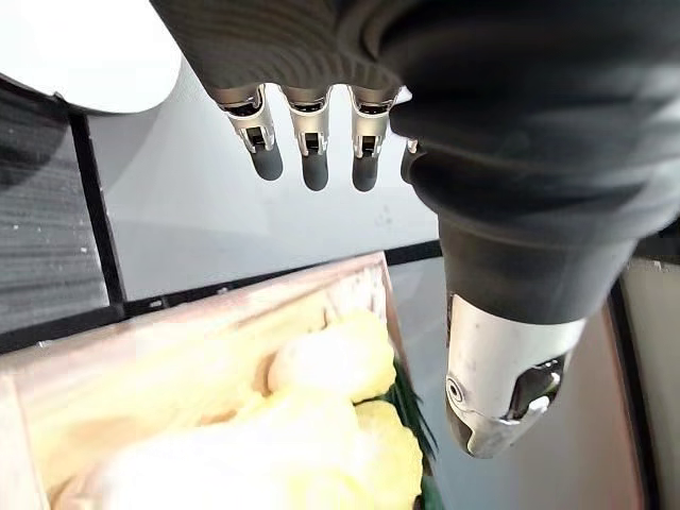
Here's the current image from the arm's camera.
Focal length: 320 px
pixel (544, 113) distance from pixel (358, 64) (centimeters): 4.7
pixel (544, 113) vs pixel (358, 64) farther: pixel (358, 64)
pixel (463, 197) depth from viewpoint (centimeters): 6.7
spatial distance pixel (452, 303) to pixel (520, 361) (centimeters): 2.4
